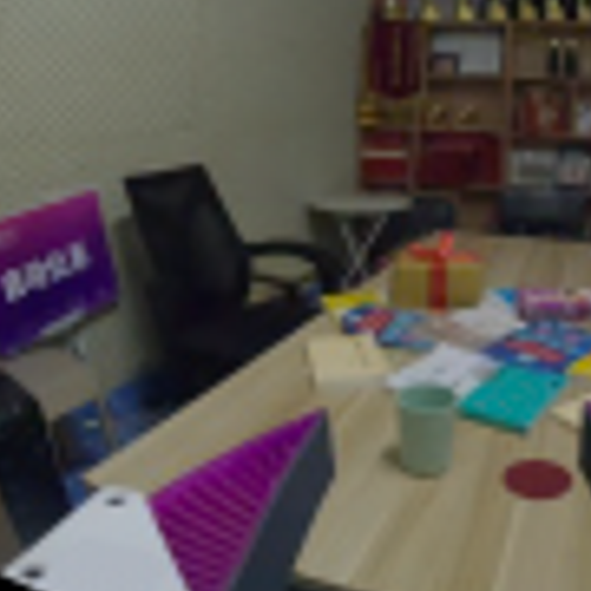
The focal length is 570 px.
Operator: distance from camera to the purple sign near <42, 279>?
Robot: 1.86 m
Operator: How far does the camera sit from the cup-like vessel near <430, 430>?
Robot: 0.71 m
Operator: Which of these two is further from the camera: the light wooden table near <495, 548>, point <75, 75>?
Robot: Point <75, 75>
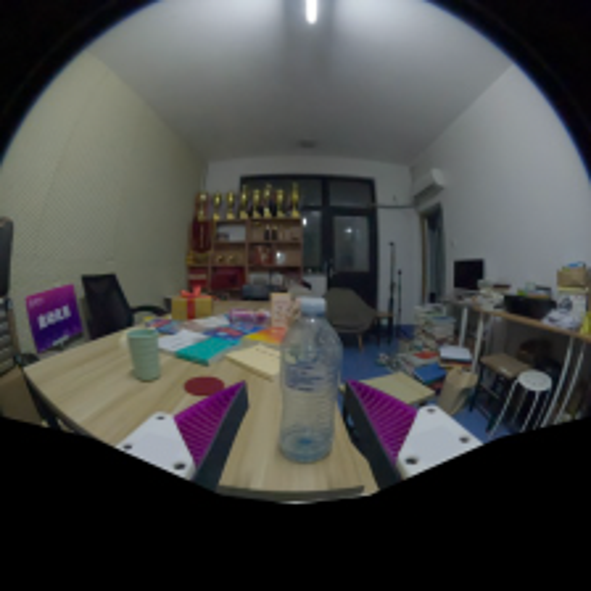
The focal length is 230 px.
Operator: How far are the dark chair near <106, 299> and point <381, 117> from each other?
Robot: 3.64 m
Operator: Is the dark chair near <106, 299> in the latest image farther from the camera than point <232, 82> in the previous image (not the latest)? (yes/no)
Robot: No
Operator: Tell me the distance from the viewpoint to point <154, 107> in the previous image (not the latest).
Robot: 2.24 m
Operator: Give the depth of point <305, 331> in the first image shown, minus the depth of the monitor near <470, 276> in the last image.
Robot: -0.79 m
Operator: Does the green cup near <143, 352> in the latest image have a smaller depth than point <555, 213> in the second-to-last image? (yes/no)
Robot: Yes
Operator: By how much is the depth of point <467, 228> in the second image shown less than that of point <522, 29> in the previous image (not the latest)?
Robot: 1.05 m
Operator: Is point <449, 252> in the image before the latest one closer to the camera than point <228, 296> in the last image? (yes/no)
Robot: Yes
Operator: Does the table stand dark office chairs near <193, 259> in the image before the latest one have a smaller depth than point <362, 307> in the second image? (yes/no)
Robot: Yes
